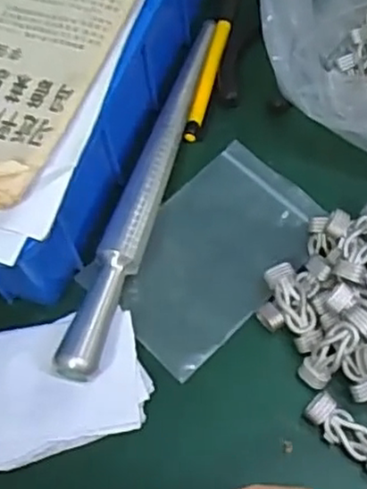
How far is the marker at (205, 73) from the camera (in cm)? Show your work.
Opposite edges: (225, 19), (188, 142)
Actual size across the line of sight ≈ 7.8 cm
Apparent size = √((225 − 188)² + (142 − 19)²) = 128 px
Focal length ≈ 650 px
Depth = focal length × actual size / apparent size = 650 × 7.8 / 128 = 39.6 cm
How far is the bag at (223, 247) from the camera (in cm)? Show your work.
Opposite edges: (139, 342), (296, 185)
Actual size across the line of sight ≈ 12.0 cm
Apparent size = √((296 − 139)² + (342 − 185)²) = 222 px
Depth = focal length × actual size / apparent size = 650 × 12.0 / 222 = 35.1 cm
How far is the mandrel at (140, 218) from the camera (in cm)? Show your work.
Opposite edges: (213, 22), (70, 378)
Actual size across the line of sight ≈ 21.0 cm
Apparent size = √((213 − 70)² + (378 − 22)²) = 384 px
Depth = focal length × actual size / apparent size = 650 × 21.0 / 384 = 35.5 cm
